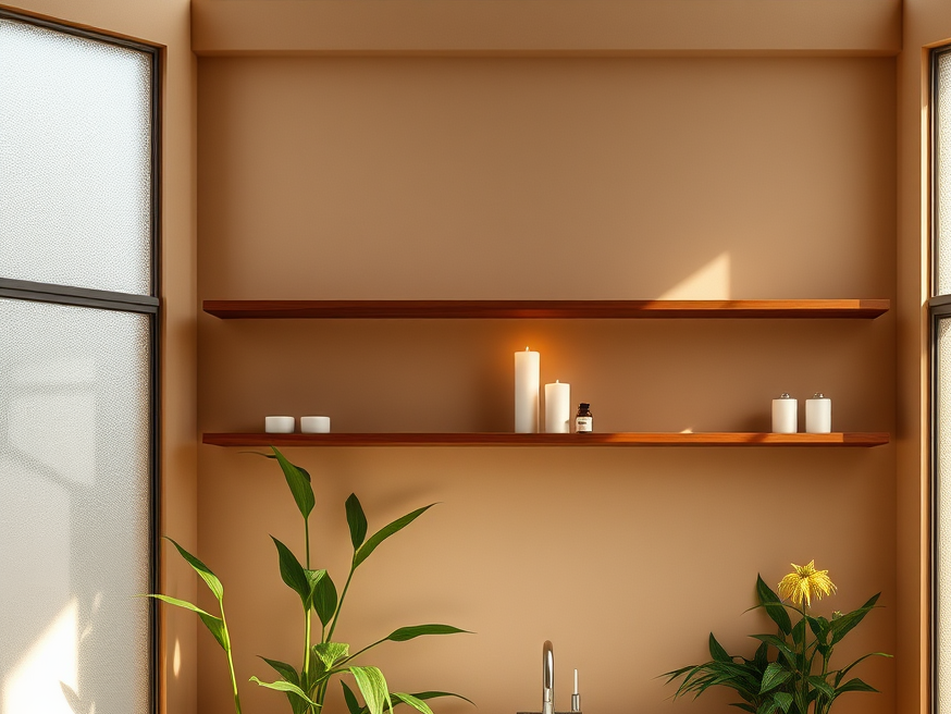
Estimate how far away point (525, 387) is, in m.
4.184
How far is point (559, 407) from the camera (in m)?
4.172
